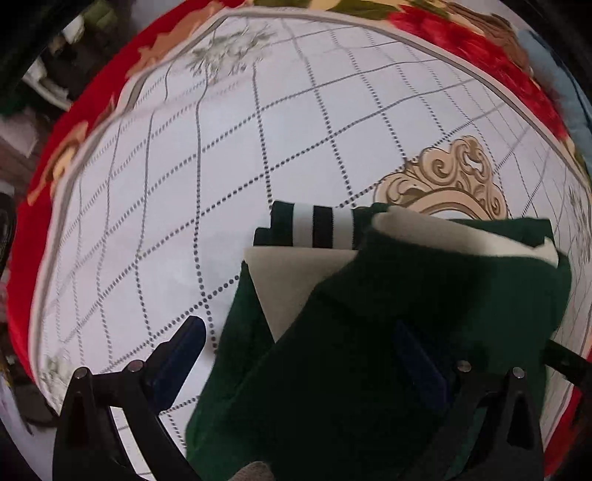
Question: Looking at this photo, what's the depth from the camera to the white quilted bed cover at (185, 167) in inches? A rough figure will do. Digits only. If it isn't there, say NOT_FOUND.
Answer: 6

